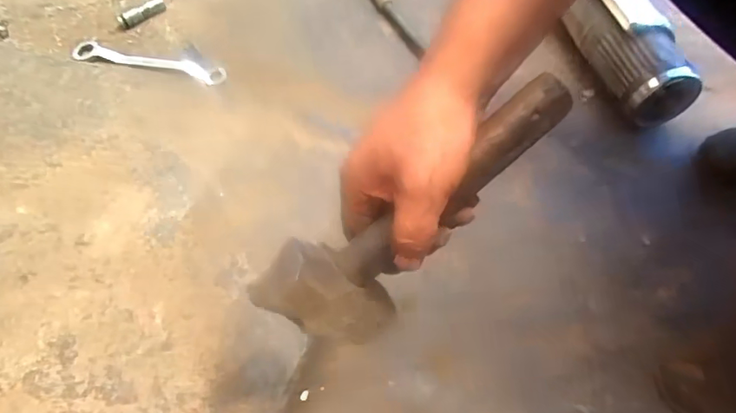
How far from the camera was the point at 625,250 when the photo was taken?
608 millimetres

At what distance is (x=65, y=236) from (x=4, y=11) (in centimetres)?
50.7

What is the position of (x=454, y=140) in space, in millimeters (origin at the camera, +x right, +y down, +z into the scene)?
(51, -39, 307)

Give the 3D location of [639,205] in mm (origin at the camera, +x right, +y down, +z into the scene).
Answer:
(330, -2, 636)

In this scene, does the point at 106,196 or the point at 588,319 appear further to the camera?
the point at 106,196

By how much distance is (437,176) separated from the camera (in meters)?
0.30

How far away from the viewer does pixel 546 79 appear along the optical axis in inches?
12.93

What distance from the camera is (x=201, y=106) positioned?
2.290ft

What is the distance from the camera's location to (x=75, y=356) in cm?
52.1

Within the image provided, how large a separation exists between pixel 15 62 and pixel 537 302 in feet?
2.61

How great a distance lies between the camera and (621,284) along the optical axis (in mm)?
584

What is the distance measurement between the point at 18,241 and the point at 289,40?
18.02 inches

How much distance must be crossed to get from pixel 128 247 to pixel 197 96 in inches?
9.33

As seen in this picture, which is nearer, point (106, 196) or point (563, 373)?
point (563, 373)

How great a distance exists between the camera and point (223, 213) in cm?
60.1

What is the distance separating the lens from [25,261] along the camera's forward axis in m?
0.58

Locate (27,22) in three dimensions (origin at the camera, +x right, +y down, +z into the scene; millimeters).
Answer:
(-550, -298, 846)

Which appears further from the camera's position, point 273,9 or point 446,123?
point 273,9

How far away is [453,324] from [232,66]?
1.627ft

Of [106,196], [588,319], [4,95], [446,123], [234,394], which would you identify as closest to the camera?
[446,123]

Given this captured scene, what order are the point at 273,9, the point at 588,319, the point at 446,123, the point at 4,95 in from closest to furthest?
the point at 446,123 → the point at 588,319 → the point at 4,95 → the point at 273,9

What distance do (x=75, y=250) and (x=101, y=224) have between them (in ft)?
0.13

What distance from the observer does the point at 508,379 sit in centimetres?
53.5
